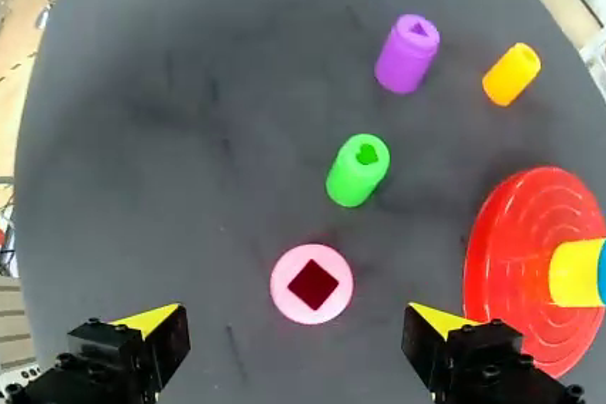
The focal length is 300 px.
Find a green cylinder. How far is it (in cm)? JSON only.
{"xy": [359, 169], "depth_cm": 13.6}
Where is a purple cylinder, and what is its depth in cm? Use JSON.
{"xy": [413, 43], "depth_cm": 15.8}
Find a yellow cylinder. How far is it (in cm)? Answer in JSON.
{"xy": [517, 67], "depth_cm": 16.9}
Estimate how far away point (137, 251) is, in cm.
17.9
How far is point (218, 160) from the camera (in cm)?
19.1
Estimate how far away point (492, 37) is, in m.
0.22
